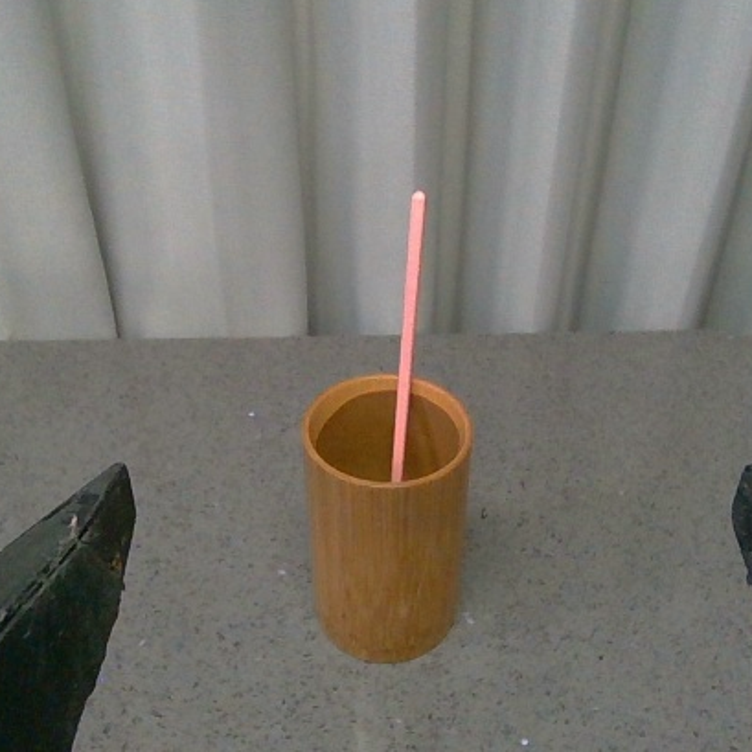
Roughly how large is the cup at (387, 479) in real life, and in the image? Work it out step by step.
Physical span ~ 14.6 cm
Edge pixels: (387, 376), (387, 660)
Span in the image = 660 - 376 = 284 px
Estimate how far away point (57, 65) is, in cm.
53.5
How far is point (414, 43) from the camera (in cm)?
52.7
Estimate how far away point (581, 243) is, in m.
0.671
